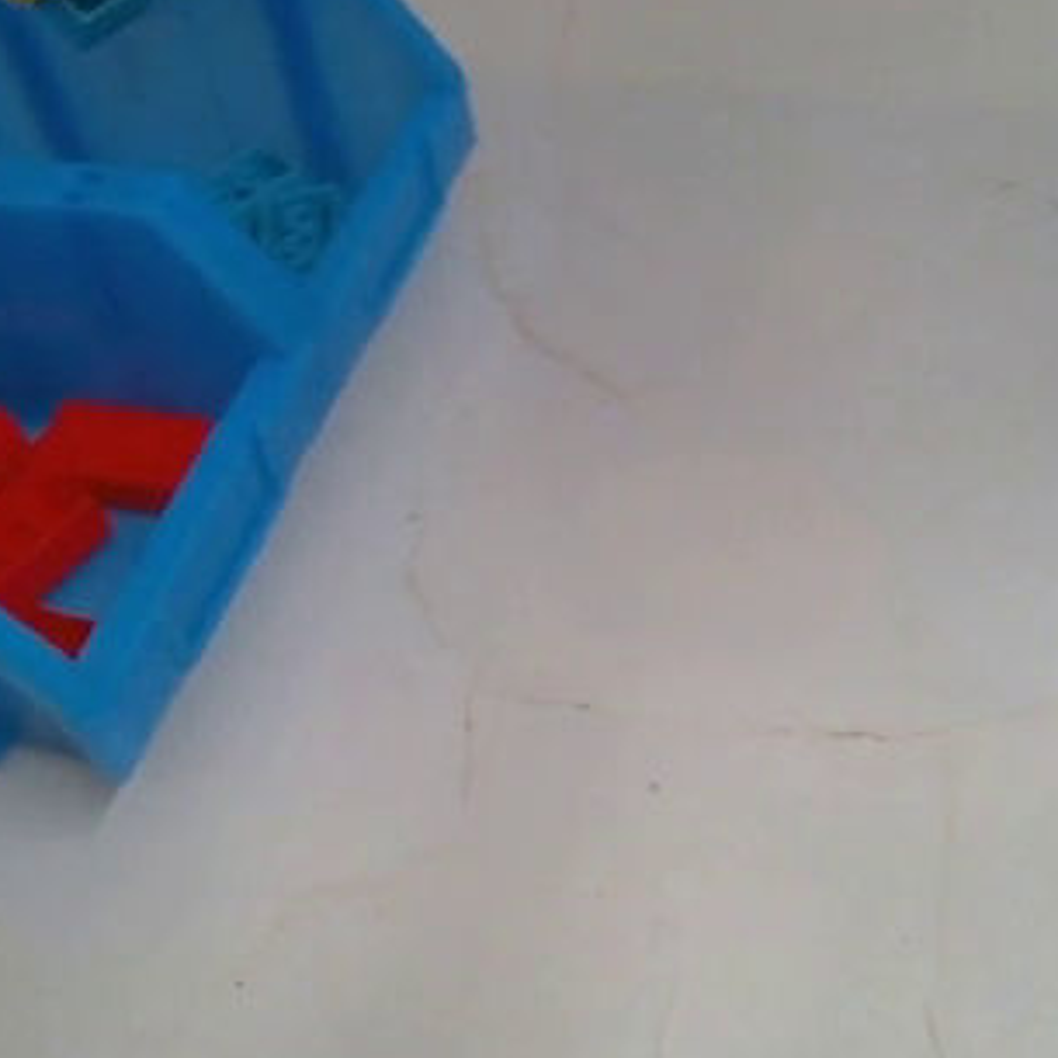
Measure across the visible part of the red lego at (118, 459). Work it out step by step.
True size ≈ 3.7 cm
Edge pixels: (111, 507), (126, 408)
Size in pixels = √((126 - 111)² + (507 - 408)²) = 100 px
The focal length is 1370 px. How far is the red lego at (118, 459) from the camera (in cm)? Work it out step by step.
Distance from the camera = focal length × true size / size in pixels = 1370 × 3.7 / 100 = 50.7 cm
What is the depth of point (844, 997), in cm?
33.2
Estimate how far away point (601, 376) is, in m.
0.488
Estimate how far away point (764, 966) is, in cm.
34.1
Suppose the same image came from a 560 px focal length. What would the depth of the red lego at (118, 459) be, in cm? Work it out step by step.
Distance from the camera = focal length × true size / size in pixels = 560 × 3.7 / 100 = 20.7 cm
